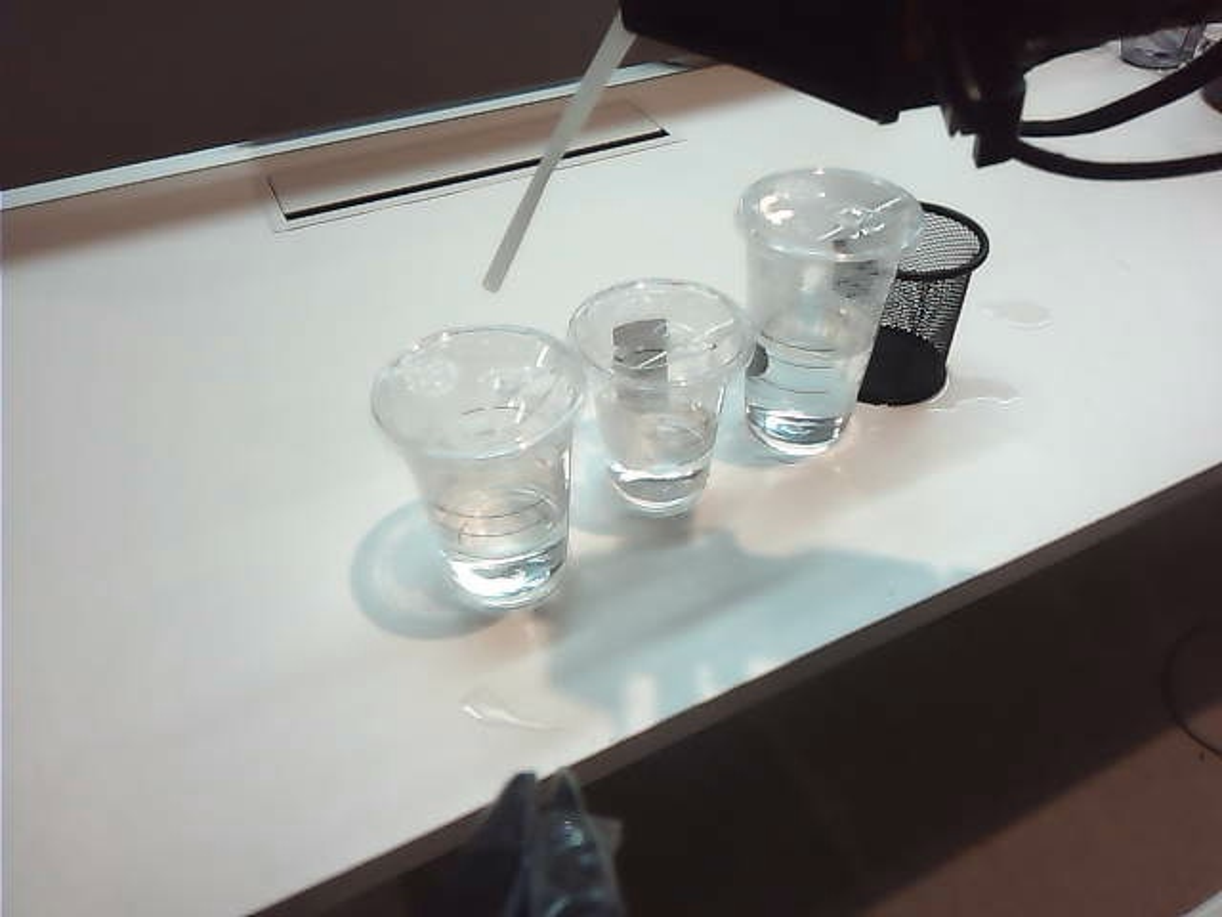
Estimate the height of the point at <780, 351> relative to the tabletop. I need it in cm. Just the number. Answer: 7.7
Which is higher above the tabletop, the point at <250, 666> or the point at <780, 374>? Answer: point at <780, 374>
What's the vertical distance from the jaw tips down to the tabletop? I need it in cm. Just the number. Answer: 27.4
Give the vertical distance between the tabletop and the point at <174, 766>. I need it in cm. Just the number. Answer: 0.0
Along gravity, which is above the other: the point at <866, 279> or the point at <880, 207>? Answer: point at <880, 207>
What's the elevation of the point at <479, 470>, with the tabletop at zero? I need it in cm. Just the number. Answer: 11.0
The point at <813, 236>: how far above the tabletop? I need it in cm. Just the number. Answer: 14.4
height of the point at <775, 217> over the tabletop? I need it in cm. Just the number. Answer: 14.5
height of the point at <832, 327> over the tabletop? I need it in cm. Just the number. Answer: 9.8
